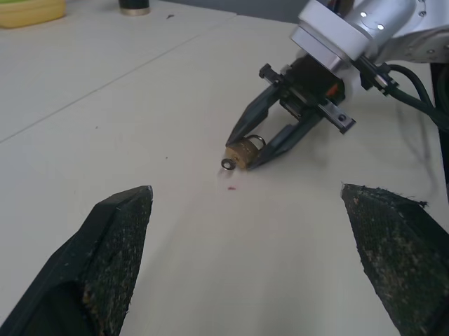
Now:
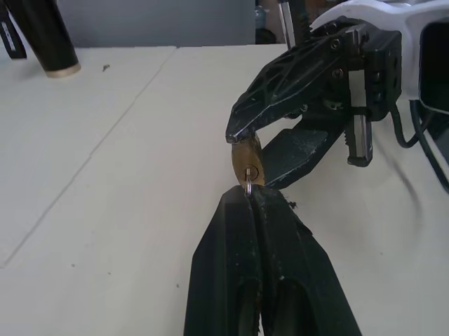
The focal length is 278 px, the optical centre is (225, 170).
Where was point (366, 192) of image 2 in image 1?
[351, 143]
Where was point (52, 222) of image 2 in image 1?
[88, 101]
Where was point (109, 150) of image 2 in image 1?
[150, 69]
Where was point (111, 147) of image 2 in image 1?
[153, 67]
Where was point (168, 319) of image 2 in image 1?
[150, 174]
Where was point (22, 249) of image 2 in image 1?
[61, 111]
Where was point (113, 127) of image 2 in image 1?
[159, 56]
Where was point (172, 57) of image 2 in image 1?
[231, 20]
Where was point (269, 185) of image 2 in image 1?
on the gripper
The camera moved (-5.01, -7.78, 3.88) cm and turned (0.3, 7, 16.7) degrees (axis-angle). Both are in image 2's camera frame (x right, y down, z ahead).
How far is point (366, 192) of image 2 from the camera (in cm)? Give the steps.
Match in image 1: (351, 143)
Lens distortion: small
Without the rotation = (351, 143) rotated by (-0.3, -7, -16.7) degrees = (300, 117)
Parallax in y = 117 - 192 = -75 px
Pixels from centre = 117 - 170 = -53 px
Depth = (focal length * move down - pixels from centre * move ahead) / parallax = (278 * (-7.78) - (-53) * 3.88) / (-75) = (-2162.84 - (-205.64)) / (-75) = -1957.2 / (-75) = 26.1 cm
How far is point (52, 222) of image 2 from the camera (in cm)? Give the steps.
Match in image 1: (88, 101)
Lens distortion: small
Without the rotation = (88, 101) rotated by (-0.3, -7, -16.7) degrees = (28, 148)
Parallax in y = 148 - 222 = -74 px
Pixels from centre = 148 - 170 = -22 px
Depth = (focal length * move down - pixels from centre * move ahead) / parallax = (278 * (-7.78) - (-22) * 3.88) / (-74) = (-2162.84 - (-85.36)) / (-74) = -2077.48 / (-74) = 28.1 cm
